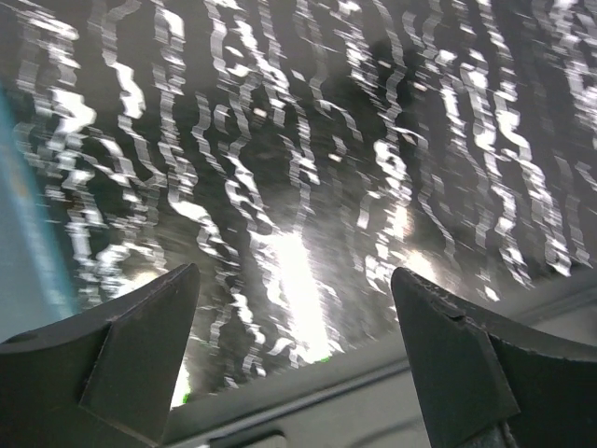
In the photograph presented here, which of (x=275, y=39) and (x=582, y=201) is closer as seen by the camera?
(x=275, y=39)

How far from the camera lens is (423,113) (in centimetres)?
41.3

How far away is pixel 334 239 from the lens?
379 millimetres

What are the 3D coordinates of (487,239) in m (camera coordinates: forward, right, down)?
(0.420, 0.218, 0.014)

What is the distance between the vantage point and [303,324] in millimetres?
366

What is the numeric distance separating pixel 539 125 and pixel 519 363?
1.595 ft

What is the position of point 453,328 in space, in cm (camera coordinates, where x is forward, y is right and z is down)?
(9.2, 3.9, 2.6)

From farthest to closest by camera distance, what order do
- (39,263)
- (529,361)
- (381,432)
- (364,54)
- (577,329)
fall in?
(577,329), (364,54), (381,432), (39,263), (529,361)

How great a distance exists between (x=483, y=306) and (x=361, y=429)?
0.193 metres

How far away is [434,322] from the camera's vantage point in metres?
0.106

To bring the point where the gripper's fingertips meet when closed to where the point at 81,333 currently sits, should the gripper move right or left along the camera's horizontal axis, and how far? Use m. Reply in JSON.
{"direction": "left", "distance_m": 0.044}

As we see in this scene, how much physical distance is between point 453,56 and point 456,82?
32 millimetres

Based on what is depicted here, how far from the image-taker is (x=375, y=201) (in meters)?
0.392

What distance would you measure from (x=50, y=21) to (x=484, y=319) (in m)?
0.429

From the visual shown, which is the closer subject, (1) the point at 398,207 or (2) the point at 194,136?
(2) the point at 194,136

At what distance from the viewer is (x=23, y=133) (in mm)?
323

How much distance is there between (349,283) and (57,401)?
33.1cm

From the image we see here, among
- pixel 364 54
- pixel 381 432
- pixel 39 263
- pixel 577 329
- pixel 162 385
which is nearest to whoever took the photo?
pixel 162 385

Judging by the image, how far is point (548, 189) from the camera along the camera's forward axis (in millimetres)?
444

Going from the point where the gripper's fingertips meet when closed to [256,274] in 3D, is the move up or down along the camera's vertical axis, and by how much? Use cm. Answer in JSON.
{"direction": "down", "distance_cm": 2.8}

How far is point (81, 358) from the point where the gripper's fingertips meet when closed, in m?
0.090

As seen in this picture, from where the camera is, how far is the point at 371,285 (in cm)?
38.5

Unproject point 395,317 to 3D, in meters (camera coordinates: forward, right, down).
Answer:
(0.388, 0.102, 0.097)

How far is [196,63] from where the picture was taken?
0.361m

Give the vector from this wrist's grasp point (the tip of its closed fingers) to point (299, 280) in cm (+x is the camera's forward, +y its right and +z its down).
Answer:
(21.9, 0.2, 3.4)

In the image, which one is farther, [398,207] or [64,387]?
[398,207]

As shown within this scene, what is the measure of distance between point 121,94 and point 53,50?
7.0 cm
